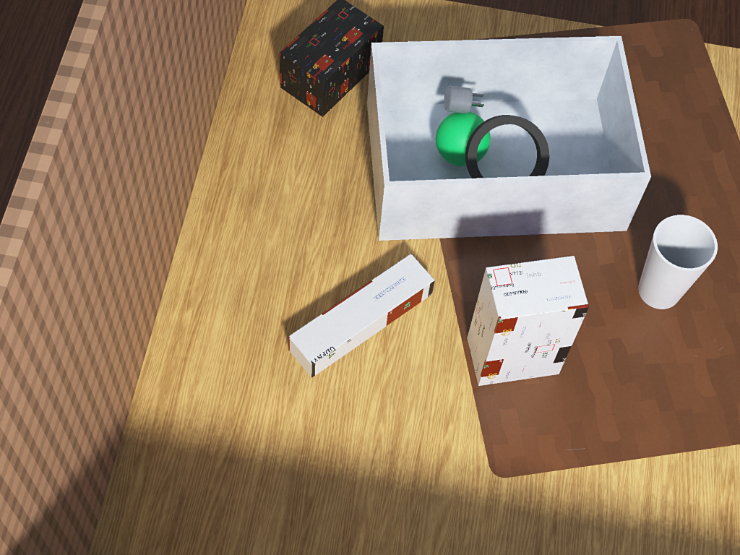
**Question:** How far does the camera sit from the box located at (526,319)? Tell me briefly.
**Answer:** 124 centimeters from the camera.

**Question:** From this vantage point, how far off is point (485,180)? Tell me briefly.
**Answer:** The camera is 136 centimeters from point (485,180).

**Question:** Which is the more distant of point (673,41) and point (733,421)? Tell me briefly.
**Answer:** Point (673,41) is farther.

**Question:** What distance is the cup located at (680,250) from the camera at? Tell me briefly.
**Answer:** Close to 141 centimeters.

